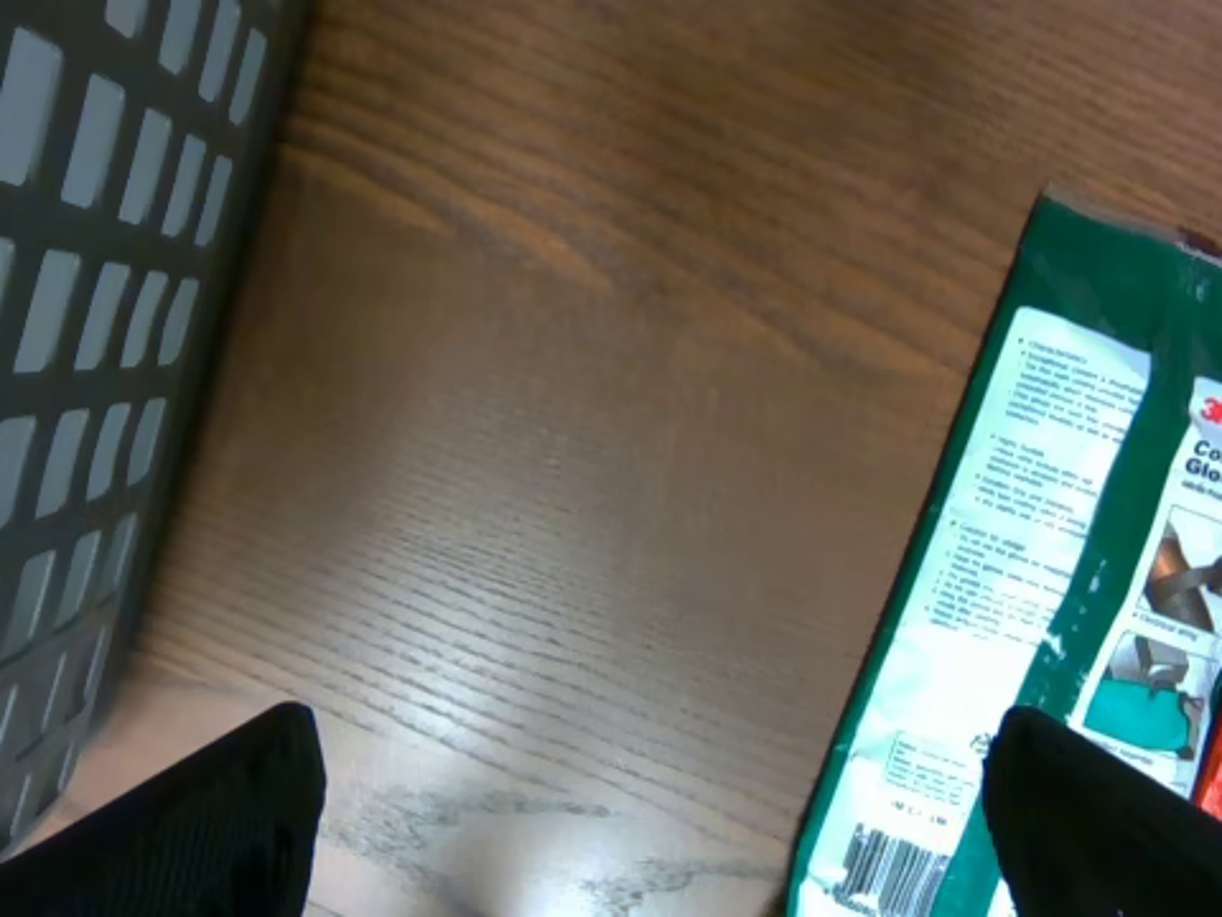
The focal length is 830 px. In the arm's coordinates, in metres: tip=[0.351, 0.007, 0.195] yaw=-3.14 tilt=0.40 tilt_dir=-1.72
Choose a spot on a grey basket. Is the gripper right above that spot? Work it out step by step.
Grey basket: at (49, 126)
Where the gripper would land: (610, 515)
Error right in the picture ≈ -0.107 m
Error up in the picture ≈ 0.090 m
Picture right, in the arm's axes = (cos(yaw), sin(yaw)) = (cos(-3.14), sin(-3.14)) = (-1.000, -0.002)
Picture up, in the arm's axes = (-sin(yaw), cos(yaw)) = (0.002, -1.000)
Move = error right × picture right + error up × picture up = -0.107 × (-1.000, -0.002) + 0.090 × (0.002, -1.000) = (0.107, -0.090) m
Target = tip + move = (0.351, 0.007) + (0.107, -0.090) = (0.458, -0.083) m
Length of the move = √(0.107² + (-0.090)²) = 0.140 m
Lined up (within 0.02 m)? 0.140 ≥ 0.02, so no
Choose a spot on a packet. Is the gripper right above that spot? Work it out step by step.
Packet: at (1146, 421)
Where the gripper would land: (610, 515)
Error right in the picture ≈ 0.189 m
Error up in the picture ≈ 0.037 m
Picture right, in the arm's axes = (cos(yaw), sin(yaw)) = (cos(-3.14), sin(-3.14)) = (-1.000, -0.002)
Picture up, in the arm's axes = (-sin(yaw), cos(yaw)) = (0.002, -1.000)
Move = error right × picture right + error up × picture up = 0.189 × (-1.000, -0.002) + 0.037 × (0.002, -1.000) = (-0.189, -0.037) m
Target = tip + move = (0.351, 0.007) + (-0.189, -0.037) = (0.162, -0.030) m
Length of the move = √((-0.189)² + (-0.037)²) = 0.193 m
Lined up (within 0.02 m)? 0.193 ≥ 0.02, so no
